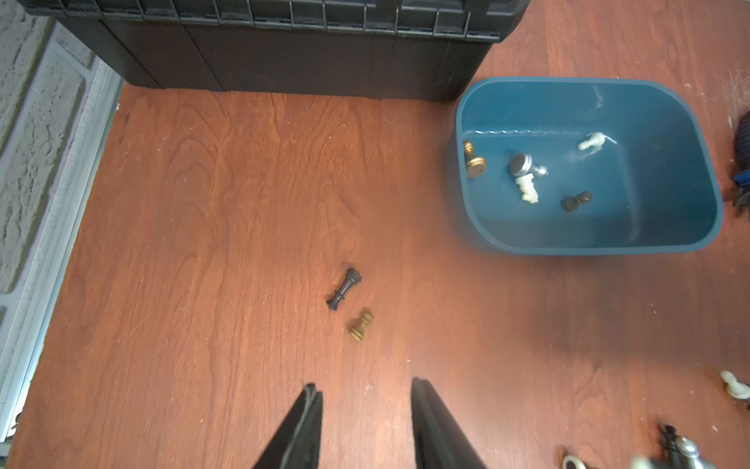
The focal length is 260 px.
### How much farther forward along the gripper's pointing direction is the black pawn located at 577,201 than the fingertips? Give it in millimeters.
213

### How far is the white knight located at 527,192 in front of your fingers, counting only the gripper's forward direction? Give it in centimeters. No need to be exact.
22

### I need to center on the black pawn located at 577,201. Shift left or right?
right

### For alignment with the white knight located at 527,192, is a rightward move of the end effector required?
yep

